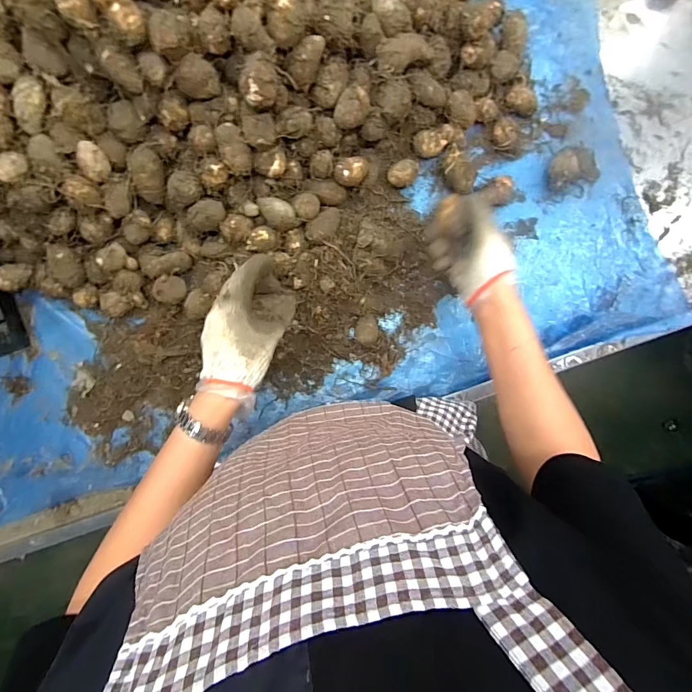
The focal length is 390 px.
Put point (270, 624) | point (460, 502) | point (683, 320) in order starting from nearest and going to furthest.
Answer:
point (270, 624) < point (460, 502) < point (683, 320)

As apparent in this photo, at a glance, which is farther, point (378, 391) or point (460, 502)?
point (378, 391)

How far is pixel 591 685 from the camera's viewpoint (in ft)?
0.55

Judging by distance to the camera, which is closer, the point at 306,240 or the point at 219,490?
the point at 219,490

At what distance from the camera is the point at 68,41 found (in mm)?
417

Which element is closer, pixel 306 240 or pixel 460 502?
pixel 460 502

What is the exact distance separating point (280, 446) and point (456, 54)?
1.794ft

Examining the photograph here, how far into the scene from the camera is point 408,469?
285mm

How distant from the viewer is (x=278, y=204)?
1.675 feet

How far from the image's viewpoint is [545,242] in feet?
1.87

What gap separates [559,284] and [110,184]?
24.14 inches

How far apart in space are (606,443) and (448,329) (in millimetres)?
1079

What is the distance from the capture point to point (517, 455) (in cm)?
43.7

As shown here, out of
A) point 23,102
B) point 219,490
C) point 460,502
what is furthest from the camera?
point 23,102

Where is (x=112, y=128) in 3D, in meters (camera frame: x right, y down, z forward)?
(-0.280, -0.260, 0.472)

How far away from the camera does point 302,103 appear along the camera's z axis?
495 millimetres

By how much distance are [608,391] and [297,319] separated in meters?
1.20

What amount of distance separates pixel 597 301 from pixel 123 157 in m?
0.67

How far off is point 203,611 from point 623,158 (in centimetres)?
73.0

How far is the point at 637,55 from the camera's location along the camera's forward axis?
580 mm

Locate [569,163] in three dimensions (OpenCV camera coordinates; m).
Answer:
(0.305, -0.249, 0.539)

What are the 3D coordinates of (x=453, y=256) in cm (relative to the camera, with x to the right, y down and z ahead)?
(13.5, -11.2, 49.3)

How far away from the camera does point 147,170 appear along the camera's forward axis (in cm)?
48.9
